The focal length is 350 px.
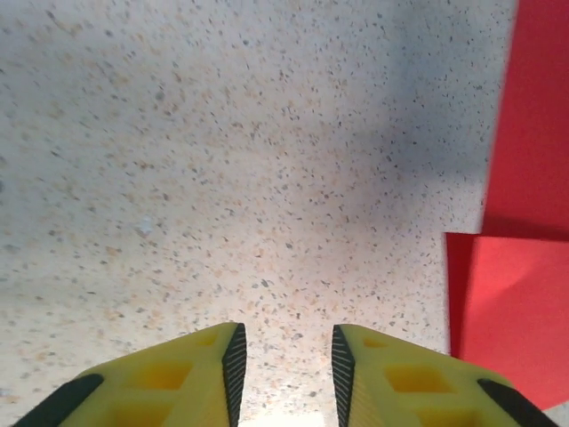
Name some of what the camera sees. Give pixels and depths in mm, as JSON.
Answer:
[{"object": "sheet", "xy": [524, 178], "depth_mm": 128}]

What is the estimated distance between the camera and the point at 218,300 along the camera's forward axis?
0.621 ft

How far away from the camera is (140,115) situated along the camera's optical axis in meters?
0.180

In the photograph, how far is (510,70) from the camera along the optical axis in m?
0.129

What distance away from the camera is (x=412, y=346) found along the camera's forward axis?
0.247 ft

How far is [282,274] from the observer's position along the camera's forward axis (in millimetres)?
205

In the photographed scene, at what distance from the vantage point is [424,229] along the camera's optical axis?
9.92 inches

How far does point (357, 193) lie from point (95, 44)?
17.2 centimetres

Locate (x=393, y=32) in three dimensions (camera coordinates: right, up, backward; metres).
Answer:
(0.081, 0.134, -0.255)

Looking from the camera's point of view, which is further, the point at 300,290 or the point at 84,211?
the point at 300,290

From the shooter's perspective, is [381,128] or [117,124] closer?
[117,124]

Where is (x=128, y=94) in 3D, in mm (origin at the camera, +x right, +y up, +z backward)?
(-81, 61, -179)

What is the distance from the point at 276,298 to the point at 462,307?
10.3cm

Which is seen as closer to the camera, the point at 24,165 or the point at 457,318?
the point at 457,318

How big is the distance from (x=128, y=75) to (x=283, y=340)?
0.553 feet

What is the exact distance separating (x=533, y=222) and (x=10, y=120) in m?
0.225

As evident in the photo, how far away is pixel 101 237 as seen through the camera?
16.9cm

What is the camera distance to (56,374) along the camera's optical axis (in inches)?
6.19
